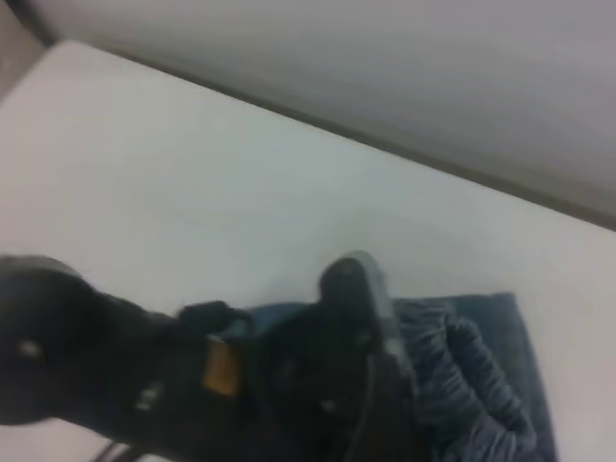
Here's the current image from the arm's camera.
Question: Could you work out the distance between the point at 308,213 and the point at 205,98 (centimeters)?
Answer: 22.3 centimeters.

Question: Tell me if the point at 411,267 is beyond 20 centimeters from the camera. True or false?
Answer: True.

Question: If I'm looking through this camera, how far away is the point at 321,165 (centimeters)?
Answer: 61.8 centimeters.

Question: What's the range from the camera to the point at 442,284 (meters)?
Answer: 0.517 meters.

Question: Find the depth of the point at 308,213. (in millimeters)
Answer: 592 millimeters.

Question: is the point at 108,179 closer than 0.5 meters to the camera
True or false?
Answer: False.

